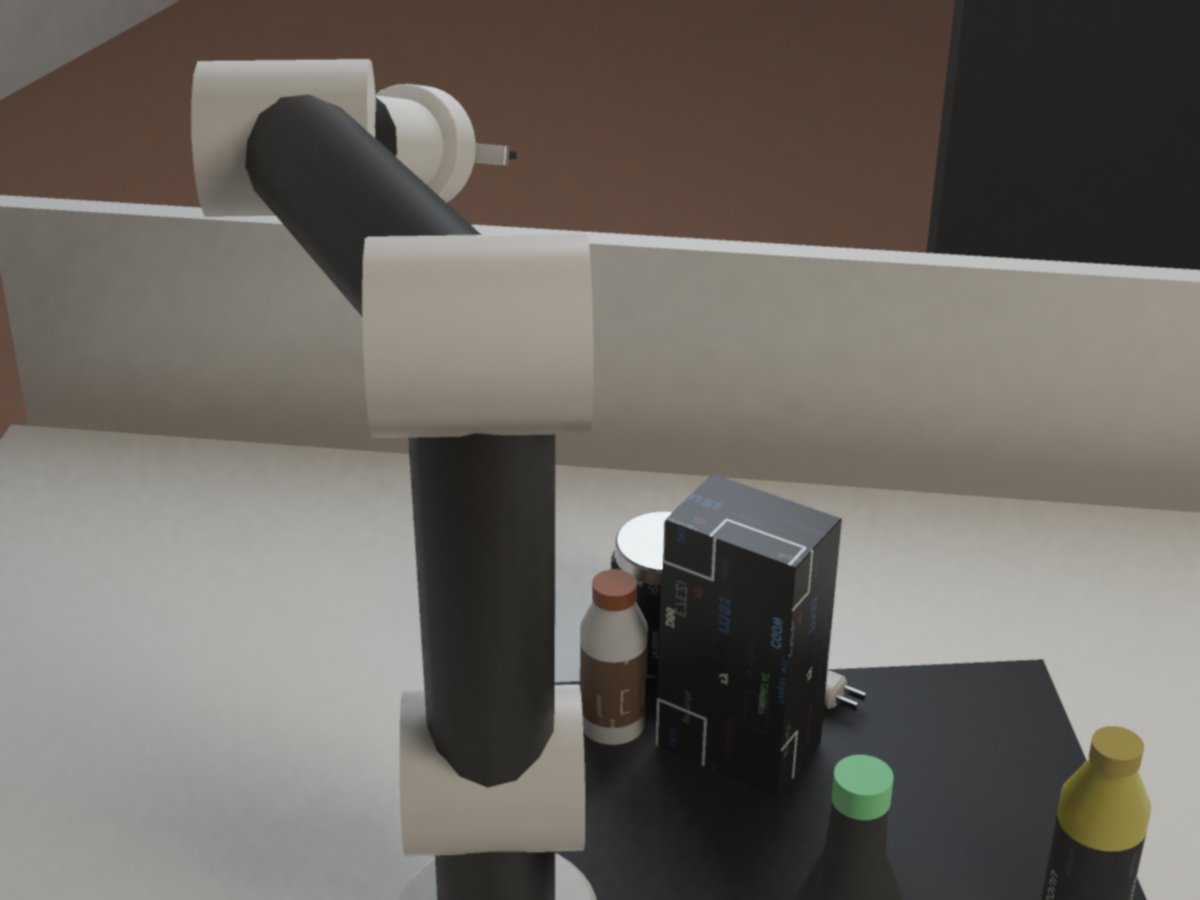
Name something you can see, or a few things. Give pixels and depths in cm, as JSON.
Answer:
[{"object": "bottle", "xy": [613, 660], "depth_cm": 130.6}]

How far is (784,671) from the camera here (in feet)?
4.09

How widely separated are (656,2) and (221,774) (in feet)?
13.08

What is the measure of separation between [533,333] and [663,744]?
0.55 metres

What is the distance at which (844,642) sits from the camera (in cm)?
144.5

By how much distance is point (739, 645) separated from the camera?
1.26 metres

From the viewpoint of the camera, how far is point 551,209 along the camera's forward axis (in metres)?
4.01

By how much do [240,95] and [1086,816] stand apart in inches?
25.60

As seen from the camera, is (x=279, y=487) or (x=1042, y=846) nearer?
(x=1042, y=846)

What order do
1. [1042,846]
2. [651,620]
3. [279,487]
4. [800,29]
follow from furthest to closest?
[800,29]
[279,487]
[651,620]
[1042,846]

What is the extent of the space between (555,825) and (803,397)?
0.65m

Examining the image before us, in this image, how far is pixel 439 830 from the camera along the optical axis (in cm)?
106.9

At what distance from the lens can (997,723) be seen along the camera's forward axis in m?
1.37

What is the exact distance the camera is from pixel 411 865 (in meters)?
1.25

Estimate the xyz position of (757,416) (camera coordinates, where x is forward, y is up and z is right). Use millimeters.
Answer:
(1658, 29, 135)

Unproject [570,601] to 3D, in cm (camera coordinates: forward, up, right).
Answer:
(148.4, -11.6, -2.3)

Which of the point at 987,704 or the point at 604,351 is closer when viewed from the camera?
the point at 987,704

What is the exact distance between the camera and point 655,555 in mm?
1368
